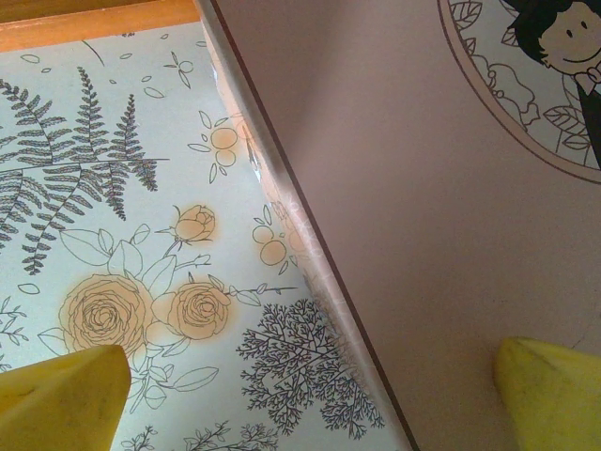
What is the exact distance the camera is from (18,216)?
0.165 metres

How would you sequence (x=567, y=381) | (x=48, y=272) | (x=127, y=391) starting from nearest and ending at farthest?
1. (x=567, y=381)
2. (x=127, y=391)
3. (x=48, y=272)

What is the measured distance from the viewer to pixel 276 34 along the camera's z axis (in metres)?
0.099

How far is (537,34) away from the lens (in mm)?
109

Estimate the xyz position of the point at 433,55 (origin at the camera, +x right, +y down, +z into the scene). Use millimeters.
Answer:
(37, -49, 104)

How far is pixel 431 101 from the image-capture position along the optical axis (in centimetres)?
10.3

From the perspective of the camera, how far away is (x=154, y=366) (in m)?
0.163

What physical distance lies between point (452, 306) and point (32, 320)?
0.173m

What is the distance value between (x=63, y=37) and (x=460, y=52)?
0.180 meters

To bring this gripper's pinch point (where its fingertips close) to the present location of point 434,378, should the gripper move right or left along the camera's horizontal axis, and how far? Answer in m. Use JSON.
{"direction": "right", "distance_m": 0.032}

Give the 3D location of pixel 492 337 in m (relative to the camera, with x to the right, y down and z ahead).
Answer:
(0.051, 0.030, 0.098)

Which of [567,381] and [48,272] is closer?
[567,381]

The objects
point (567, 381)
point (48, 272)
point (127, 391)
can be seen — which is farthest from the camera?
point (48, 272)

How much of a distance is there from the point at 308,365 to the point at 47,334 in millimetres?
118

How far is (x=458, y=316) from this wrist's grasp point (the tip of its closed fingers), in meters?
0.041

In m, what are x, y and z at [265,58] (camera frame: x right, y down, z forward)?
(-0.010, -0.045, 0.098)

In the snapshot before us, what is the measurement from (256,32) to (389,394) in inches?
4.02

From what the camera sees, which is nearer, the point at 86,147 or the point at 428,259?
the point at 428,259

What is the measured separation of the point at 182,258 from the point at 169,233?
14mm

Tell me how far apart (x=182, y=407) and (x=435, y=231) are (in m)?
0.136

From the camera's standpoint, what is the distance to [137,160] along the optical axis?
6.87 inches

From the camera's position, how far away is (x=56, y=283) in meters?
0.163

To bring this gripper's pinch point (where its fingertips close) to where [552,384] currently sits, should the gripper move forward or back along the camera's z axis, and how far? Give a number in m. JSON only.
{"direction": "back", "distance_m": 0.021}

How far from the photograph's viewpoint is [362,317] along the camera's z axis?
95 mm

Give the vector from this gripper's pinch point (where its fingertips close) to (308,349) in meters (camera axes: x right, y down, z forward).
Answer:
(0.000, 0.024, 0.078)

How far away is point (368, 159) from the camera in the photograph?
3.90 inches
